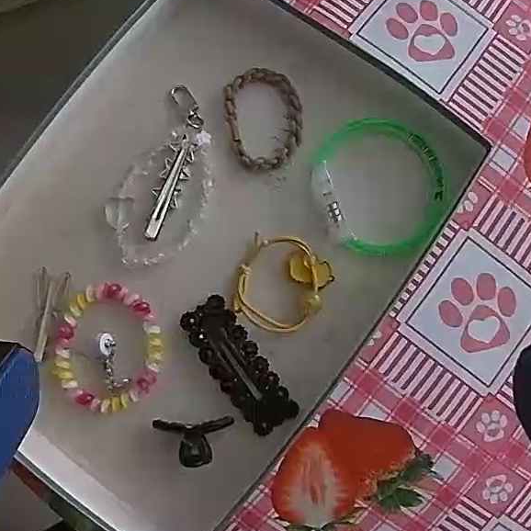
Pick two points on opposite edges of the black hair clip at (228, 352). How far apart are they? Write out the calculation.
Real span ≈ 7.9 cm
Edge pixels: (197, 307), (279, 424)
Span in the image = sqrt((279 - 197)^2 + (424 - 307)^2) = 143 px
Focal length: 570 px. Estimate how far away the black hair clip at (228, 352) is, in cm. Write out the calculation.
Distance from the camera = focal length * real span / span in the image = 570 * 7.9 / 143 = 31.5 cm
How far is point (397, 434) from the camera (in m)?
0.292
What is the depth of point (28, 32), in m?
0.603
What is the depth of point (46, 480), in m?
0.255
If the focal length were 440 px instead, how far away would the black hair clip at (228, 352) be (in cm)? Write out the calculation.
Distance from the camera = focal length * real span / span in the image = 440 * 7.9 / 143 = 24.3 cm
